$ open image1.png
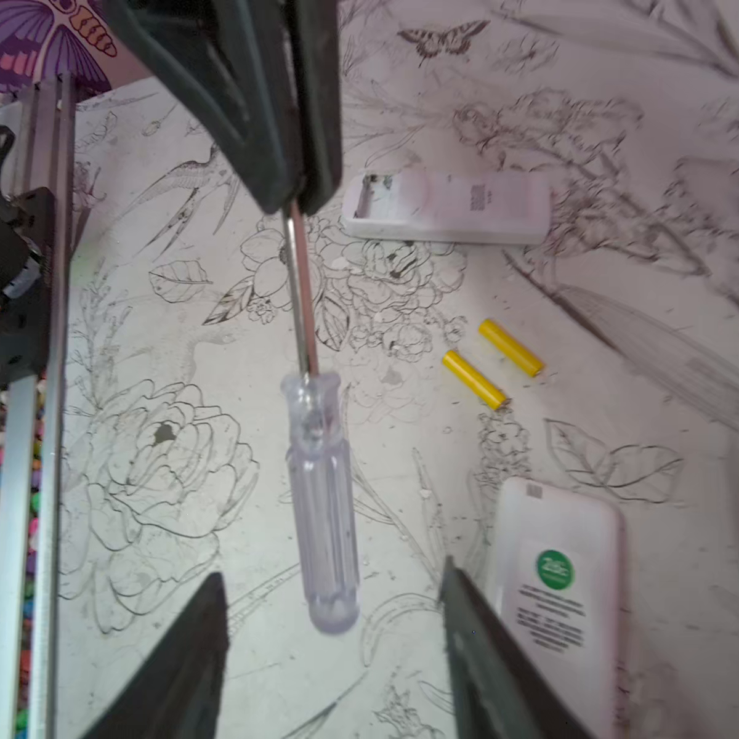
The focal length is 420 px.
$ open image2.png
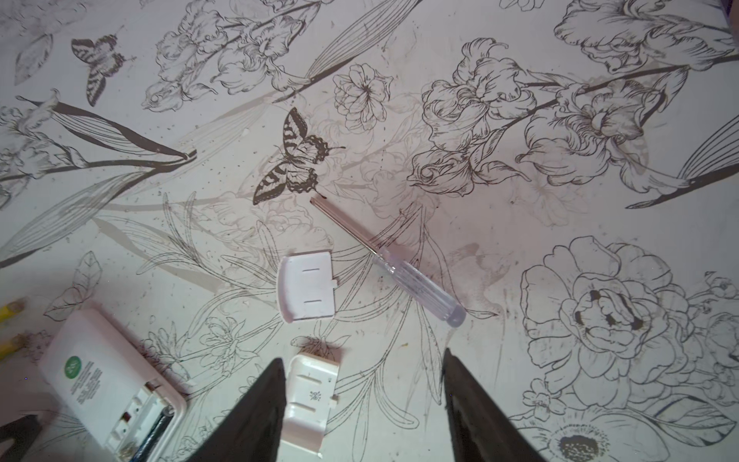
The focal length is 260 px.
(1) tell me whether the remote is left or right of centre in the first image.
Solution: right
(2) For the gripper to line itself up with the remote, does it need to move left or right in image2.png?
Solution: left
